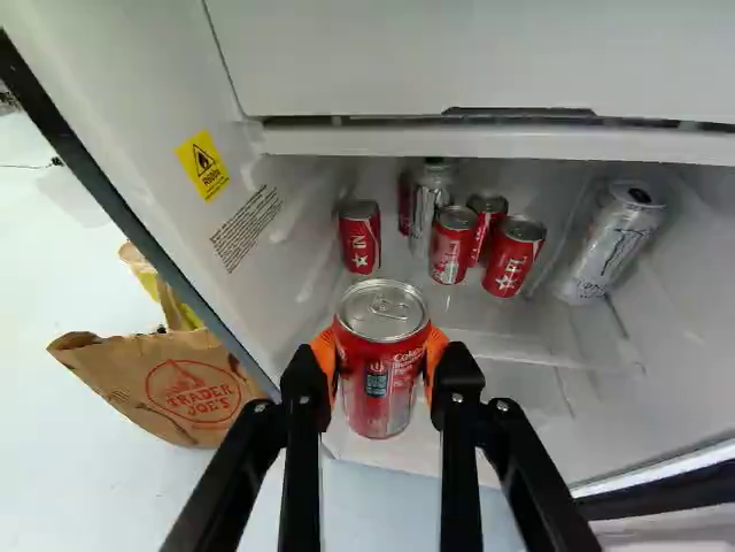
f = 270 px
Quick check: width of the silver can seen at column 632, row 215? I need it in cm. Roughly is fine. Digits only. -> 6
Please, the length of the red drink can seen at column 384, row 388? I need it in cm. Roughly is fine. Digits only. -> 11
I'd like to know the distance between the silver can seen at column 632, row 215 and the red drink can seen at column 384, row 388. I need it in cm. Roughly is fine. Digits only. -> 31
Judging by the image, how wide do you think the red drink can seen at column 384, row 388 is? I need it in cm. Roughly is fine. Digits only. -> 5
